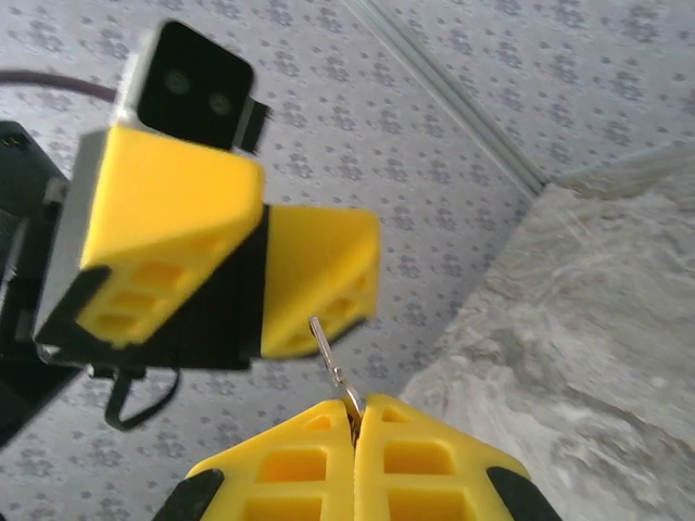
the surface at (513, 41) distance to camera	63.3 cm
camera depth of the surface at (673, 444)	32.1 cm
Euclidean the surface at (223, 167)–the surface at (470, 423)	49.9 cm
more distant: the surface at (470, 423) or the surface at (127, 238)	The surface at (470, 423)
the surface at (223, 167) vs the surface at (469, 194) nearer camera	The surface at (223, 167)
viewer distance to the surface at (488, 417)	49.2 cm
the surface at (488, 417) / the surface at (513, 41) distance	53.9 cm
